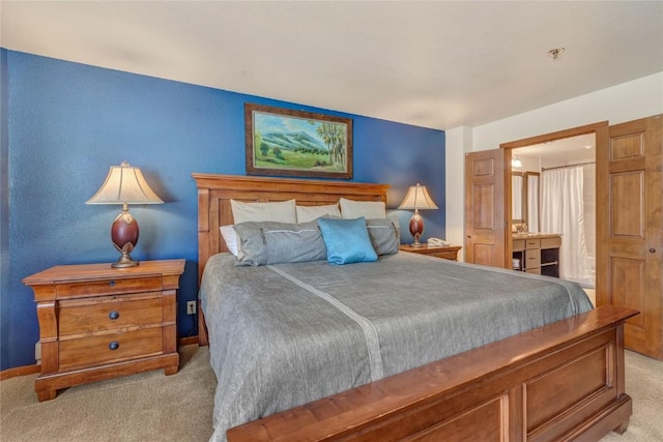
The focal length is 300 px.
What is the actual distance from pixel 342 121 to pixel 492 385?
299 centimetres

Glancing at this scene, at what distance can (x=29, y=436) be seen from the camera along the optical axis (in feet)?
5.07

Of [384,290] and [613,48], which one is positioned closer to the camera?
[384,290]

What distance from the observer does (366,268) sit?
6.89 ft

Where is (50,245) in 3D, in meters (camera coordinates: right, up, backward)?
(-2.15, -0.19, -2.28)

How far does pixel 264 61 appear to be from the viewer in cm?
236

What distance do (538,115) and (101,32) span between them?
4187mm

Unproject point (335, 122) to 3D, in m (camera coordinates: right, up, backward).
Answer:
(0.04, 1.13, -3.44)

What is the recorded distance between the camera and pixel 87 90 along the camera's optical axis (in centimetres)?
240

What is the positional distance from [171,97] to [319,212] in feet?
5.51

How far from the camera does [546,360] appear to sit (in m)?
1.27

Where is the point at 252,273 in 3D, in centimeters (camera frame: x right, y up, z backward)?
(-51, -34, -191)

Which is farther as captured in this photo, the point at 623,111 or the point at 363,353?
the point at 623,111

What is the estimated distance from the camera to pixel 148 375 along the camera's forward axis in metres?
2.15

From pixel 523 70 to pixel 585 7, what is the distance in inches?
31.0

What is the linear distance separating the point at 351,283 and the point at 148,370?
1.63m

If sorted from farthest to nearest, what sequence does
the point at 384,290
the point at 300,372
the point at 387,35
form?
1. the point at 387,35
2. the point at 384,290
3. the point at 300,372

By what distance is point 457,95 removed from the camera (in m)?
3.06

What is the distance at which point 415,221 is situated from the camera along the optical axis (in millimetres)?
3684

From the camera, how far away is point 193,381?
206cm

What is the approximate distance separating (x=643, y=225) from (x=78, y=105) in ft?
15.5

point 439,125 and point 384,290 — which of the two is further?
point 439,125

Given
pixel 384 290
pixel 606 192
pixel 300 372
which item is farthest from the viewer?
pixel 606 192
